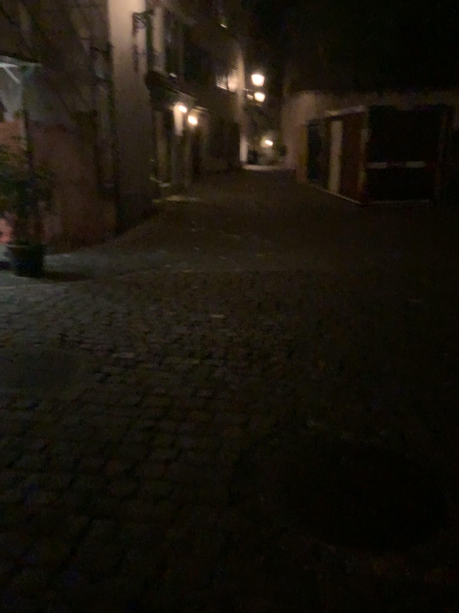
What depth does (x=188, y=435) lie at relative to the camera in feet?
8.76

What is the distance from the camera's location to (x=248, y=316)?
4.93m

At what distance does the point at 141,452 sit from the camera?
2518 millimetres

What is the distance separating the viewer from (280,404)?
9.94 feet

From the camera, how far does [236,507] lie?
212 centimetres

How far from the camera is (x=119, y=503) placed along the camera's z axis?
2145 mm

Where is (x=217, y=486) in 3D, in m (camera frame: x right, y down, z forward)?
(-0.05, 0.82, 2.26)

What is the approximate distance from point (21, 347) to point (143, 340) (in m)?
0.93

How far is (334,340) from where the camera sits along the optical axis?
13.8ft

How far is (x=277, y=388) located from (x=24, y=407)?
1534 millimetres

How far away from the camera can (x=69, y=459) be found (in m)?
2.46

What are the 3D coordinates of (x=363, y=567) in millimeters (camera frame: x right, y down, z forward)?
(475, 942, 1802)

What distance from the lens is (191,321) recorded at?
4742 mm

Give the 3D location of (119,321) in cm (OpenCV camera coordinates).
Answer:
(-101, 19, 473)

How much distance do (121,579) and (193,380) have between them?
1.66 m
